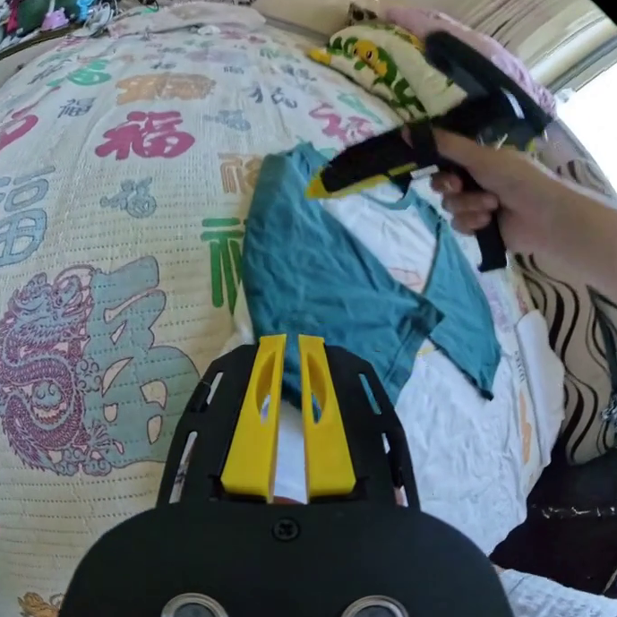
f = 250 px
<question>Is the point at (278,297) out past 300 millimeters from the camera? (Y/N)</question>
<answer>N</answer>
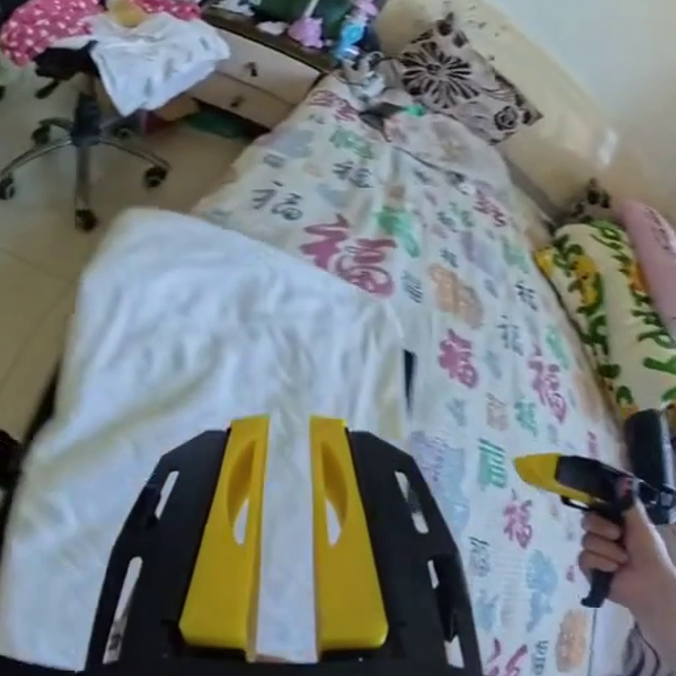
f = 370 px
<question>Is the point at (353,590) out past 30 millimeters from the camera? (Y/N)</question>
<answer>Y</answer>
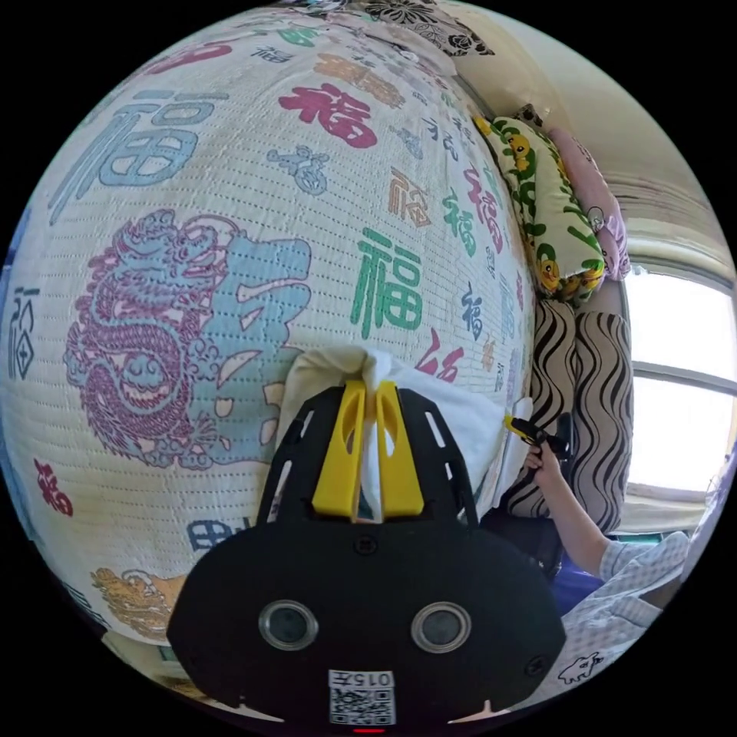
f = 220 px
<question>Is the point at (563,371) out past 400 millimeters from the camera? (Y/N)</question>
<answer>Y</answer>
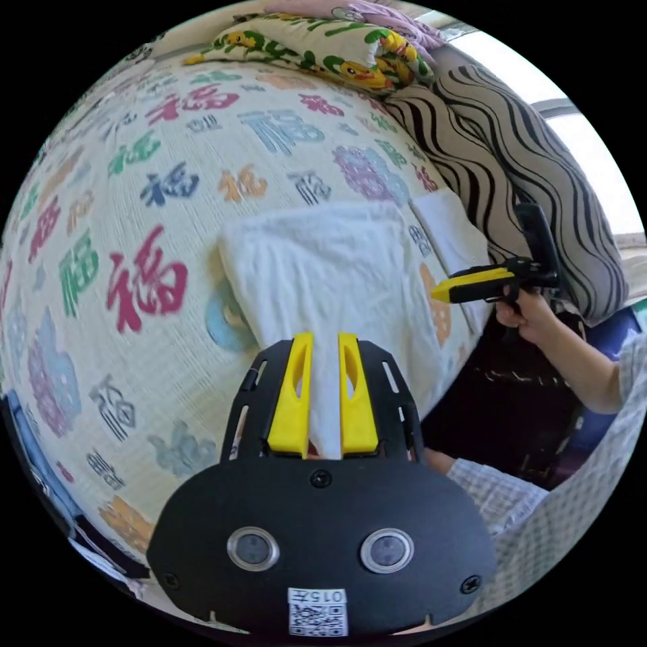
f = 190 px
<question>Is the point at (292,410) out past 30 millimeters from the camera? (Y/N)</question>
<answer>Y</answer>
